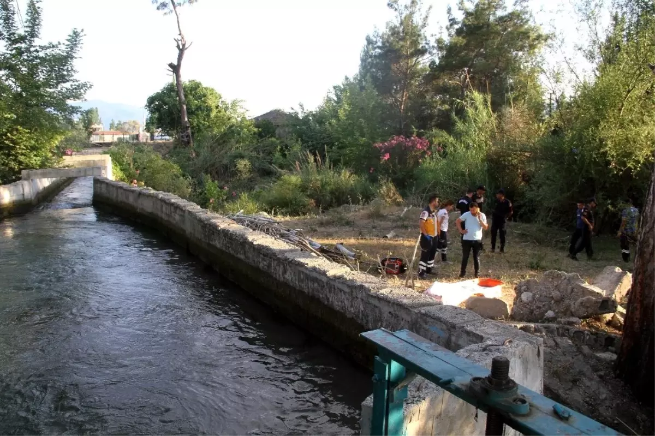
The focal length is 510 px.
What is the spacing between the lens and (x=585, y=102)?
10664 mm

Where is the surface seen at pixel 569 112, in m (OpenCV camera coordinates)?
(5.82, -2.55, 12.25)

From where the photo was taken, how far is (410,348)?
79.0 inches

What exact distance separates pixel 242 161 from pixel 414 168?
24.5 ft

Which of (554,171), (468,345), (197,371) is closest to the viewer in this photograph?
(468,345)

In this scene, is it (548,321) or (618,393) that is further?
(548,321)

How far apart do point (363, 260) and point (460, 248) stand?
109 inches

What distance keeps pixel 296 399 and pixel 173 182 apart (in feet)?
49.0

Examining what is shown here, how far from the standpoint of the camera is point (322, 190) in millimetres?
16406

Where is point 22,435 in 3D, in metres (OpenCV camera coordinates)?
(-2.53, 1.80, 4.22)

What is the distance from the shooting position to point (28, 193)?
17.1 m

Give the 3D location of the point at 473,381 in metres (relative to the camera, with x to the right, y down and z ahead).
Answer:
(0.48, 0.54, 1.67)

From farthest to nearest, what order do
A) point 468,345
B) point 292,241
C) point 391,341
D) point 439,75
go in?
point 439,75, point 292,241, point 468,345, point 391,341

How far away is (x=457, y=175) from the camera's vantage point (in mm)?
14289

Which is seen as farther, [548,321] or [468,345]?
[548,321]

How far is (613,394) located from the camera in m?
4.38

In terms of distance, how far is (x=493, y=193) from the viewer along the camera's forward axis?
13.4 metres

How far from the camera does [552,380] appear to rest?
4.43 meters

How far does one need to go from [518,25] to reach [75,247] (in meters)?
18.9

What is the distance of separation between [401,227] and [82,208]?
11.3 metres

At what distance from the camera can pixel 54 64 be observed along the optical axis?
721 inches

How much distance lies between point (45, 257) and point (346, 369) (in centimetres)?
766

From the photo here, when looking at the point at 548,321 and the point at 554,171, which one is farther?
the point at 554,171
